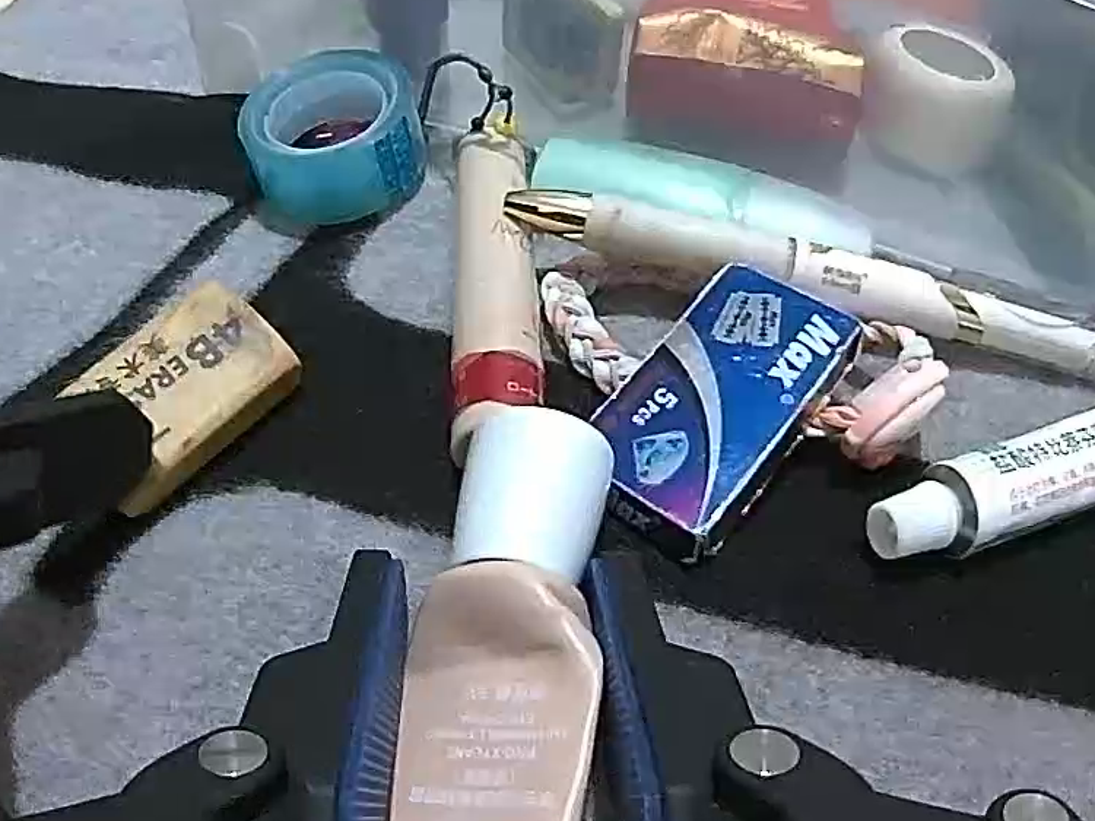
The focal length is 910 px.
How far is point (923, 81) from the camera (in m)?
0.149
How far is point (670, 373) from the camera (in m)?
0.142
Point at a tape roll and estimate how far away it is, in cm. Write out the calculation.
Position in the image: (352, 105)
Edge pixels: (249, 161), (416, 115)
Apparent size = sqrt((416 - 249)**2 + (161 - 115)**2) = 173 px
Physical size ~ 3.6 cm
Depth = focal length * physical size / apparent size = 910 * 3.6 / 173 = 18.9 cm
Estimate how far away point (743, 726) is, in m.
0.084
